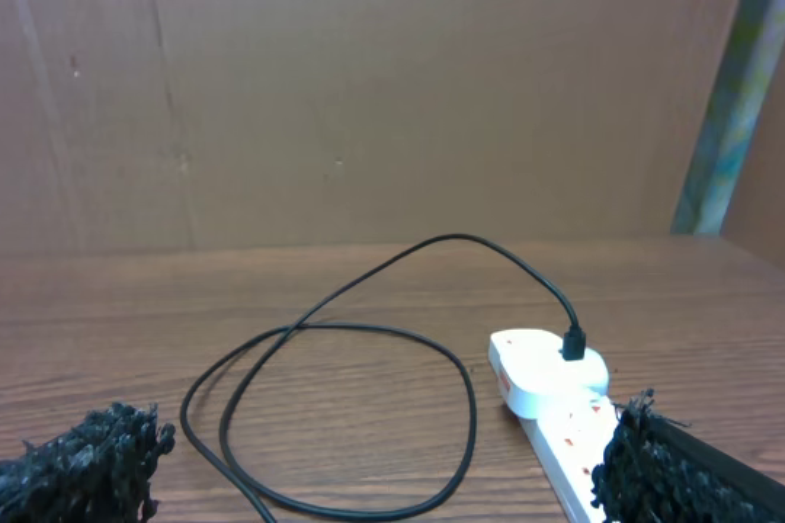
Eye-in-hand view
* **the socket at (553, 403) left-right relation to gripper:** right
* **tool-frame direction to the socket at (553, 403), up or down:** down
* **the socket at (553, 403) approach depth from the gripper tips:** 6.7 in
